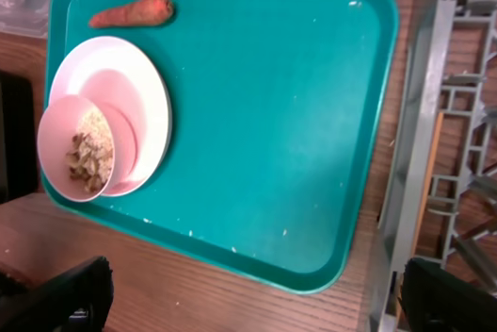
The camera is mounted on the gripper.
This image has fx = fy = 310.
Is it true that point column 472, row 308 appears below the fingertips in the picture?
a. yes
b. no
a.
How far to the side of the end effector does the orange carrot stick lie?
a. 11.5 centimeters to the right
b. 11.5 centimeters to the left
b.
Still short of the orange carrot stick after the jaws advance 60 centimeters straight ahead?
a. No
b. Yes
a.
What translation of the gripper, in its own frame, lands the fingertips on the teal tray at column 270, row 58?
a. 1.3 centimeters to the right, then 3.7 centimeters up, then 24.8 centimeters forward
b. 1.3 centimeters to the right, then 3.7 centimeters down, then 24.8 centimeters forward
a.
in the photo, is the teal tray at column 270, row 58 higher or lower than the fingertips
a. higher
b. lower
a.
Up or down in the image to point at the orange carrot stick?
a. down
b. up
b.
